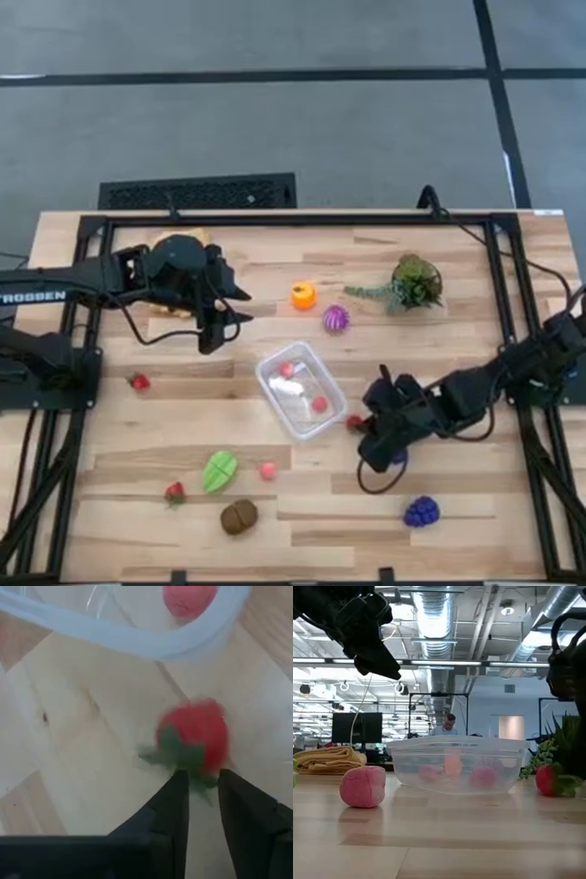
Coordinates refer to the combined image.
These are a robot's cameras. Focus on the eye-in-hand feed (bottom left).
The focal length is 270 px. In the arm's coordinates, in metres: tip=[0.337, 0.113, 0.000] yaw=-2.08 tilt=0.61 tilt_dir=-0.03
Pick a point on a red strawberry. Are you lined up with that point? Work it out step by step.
Red strawberry: pixel (194, 737)
Where the gripper would land if lowered straight down: (209, 779)
Gap right in the picture ≈ -0.004 m
Gap up in the picture ≈ 0.018 m
Picture right, in the arm's axes = (cos(yaw), sin(yaw)) = (cos(-2.08), sin(-2.08)) = (-0.487, -0.873)
Picture up, in the arm's axes = (-sin(yaw), cos(yaw)) = (0.873, -0.487)
Move = gap right * picture right + gap up * picture up = -0.004 * (-0.487, -0.873) + 0.018 * (0.873, -0.487) = (0.018, -0.005) m
Goal = tip + move = (0.337, 0.113) + (0.018, -0.005) = (0.355, 0.108) m
Length of the move = sqrt(0.018^2 + (-0.005)^2) = 0.019 m
Lined up (within 0.02 m)? 0.019 < 0.02, so yes
